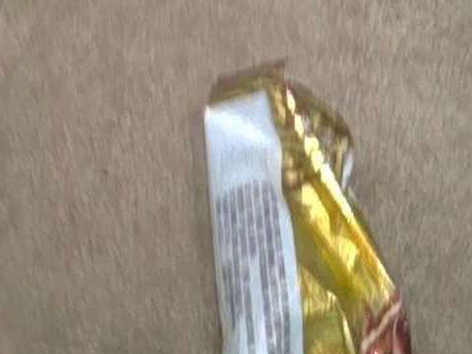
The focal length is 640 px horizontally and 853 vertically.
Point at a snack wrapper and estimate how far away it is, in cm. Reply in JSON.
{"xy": [314, 320], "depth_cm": 21.3}
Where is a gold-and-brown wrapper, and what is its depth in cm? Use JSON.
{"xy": [358, 353], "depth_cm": 20.6}
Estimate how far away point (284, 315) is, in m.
0.216
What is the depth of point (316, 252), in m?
0.223
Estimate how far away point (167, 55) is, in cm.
30.1
